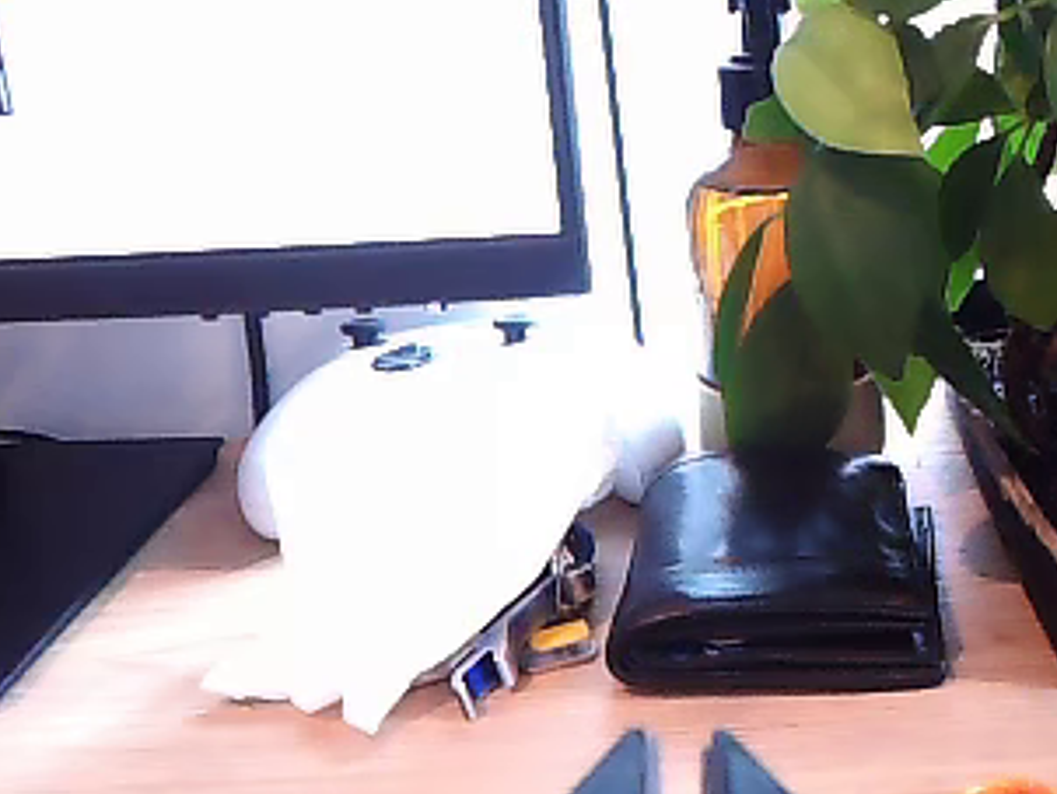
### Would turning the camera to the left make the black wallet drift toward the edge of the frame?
yes

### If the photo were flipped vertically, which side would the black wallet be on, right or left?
right

